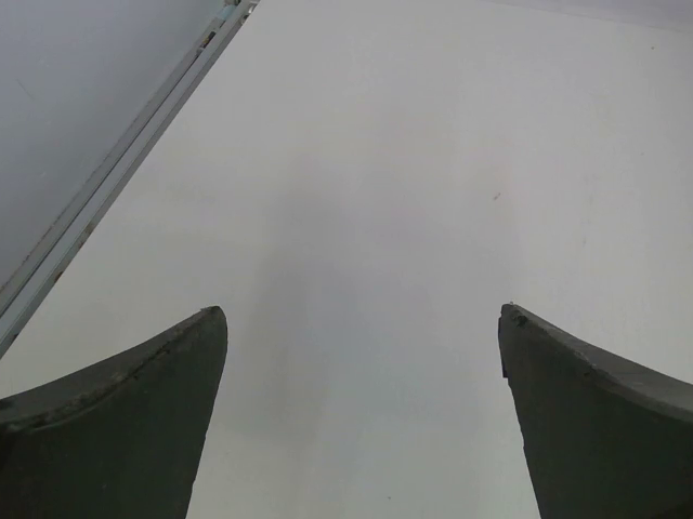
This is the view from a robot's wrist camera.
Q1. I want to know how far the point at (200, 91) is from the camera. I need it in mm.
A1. ~364 millimeters

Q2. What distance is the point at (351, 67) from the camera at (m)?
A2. ~0.378 meters

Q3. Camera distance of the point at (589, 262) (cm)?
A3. ~27.2 centimeters

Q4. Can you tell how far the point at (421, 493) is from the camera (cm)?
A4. ~20.5 centimeters

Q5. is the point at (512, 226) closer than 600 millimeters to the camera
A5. yes

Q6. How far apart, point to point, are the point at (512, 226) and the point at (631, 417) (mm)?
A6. ~226 millimeters

